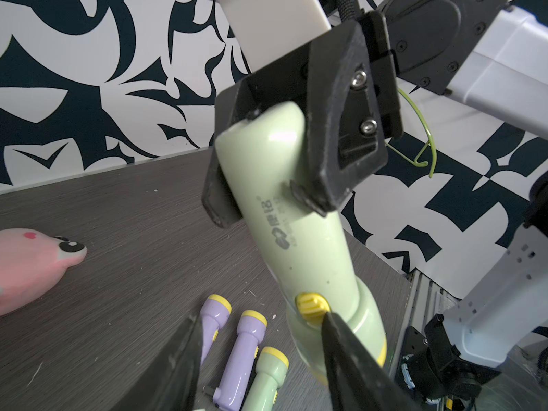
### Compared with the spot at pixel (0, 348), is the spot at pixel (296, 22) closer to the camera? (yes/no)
yes

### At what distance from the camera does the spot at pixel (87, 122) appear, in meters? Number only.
0.471

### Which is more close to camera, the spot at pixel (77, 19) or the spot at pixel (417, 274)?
spot at pixel (77, 19)

